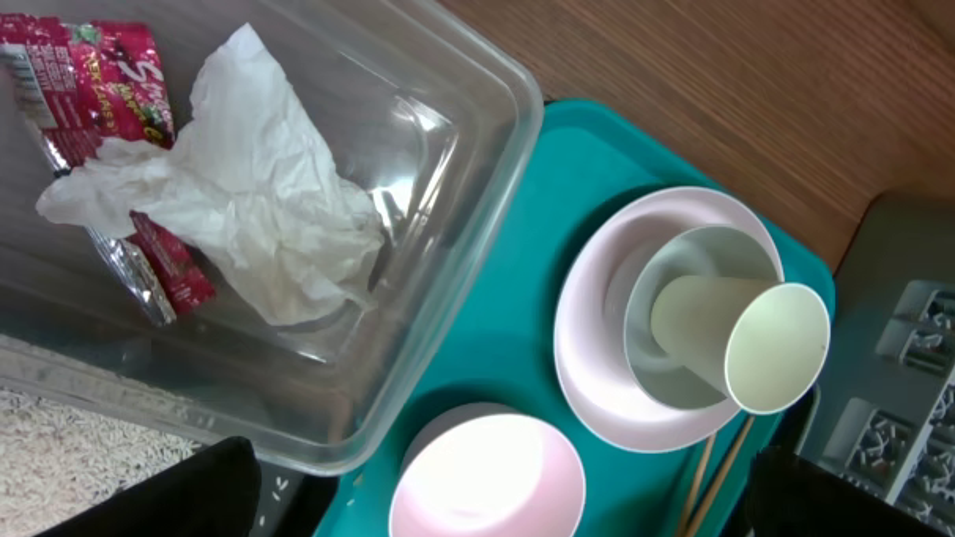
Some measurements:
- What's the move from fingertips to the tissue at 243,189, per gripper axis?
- left 12.3cm / up 0.7cm / forward 16.4cm
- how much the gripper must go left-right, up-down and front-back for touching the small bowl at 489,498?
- left 1.1cm / down 20.5cm / forward 17.2cm
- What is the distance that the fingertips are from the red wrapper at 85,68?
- 24.9cm
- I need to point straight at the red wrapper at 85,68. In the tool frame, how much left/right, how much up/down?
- left 17.9cm / up 6.0cm
